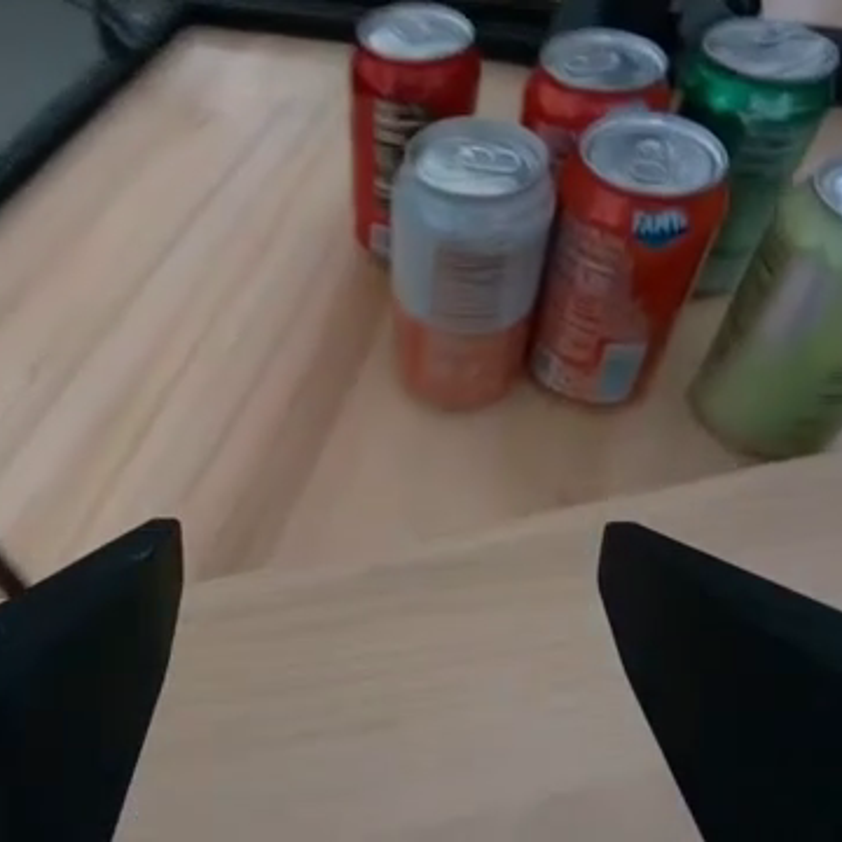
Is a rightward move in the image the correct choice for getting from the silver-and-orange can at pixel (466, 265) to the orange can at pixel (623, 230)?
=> Yes
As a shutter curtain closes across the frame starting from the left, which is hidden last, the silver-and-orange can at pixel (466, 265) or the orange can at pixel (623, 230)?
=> The orange can
